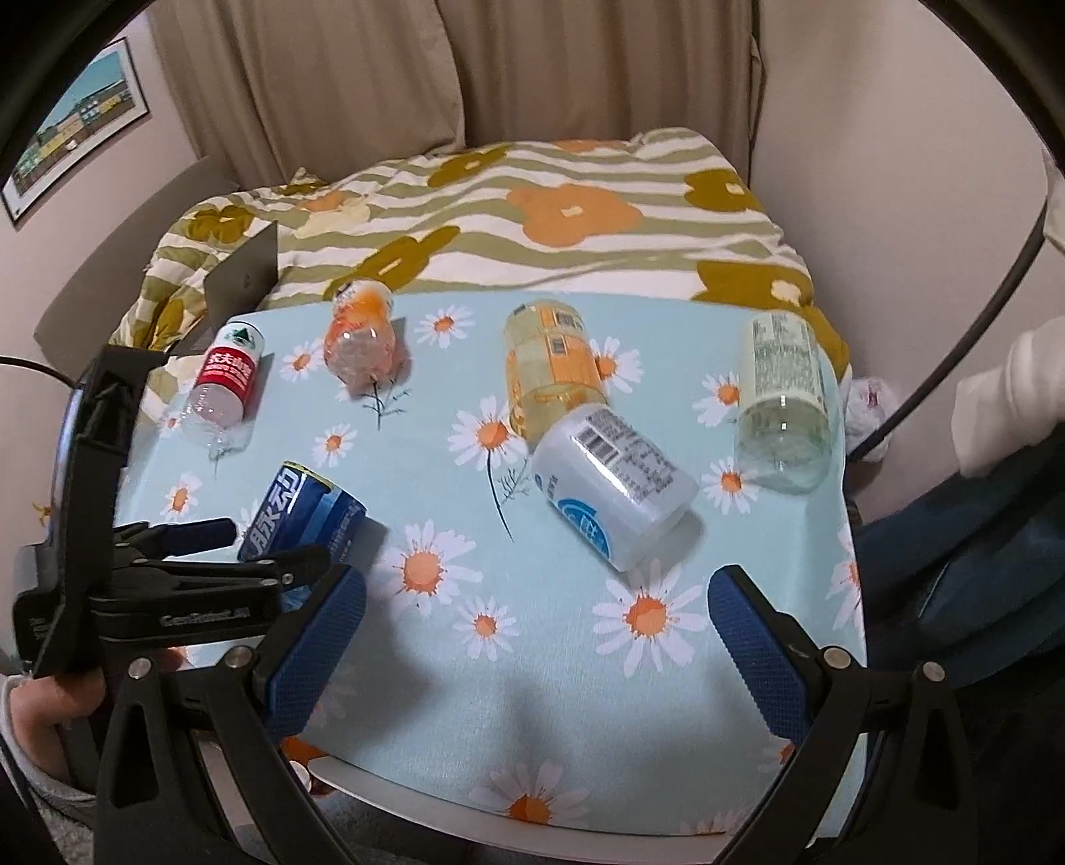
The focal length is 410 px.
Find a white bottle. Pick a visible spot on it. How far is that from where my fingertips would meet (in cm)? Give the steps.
Where the fingertips would meet: pixel (537, 566), depth ~ 12.9 cm
White bottle: pixel (597, 470), depth ~ 19.3 cm
Ahead = object depth - fingertip depth = 19.3 - 12.9 = 6.4 cm
Right of the fingertips ~ 2.9 cm
Down from the fingertips ~ -2.9 cm
Total distance = sqrt(ahead**2 + right**2 + down**2) = sqrt(6.4**2 + 2.9**2 + (-2.9)**2) = 7.6 cm
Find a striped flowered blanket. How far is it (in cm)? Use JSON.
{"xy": [652, 214], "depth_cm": 72.7}
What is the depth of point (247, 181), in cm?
115.8
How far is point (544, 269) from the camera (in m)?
0.647
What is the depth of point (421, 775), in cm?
16.9
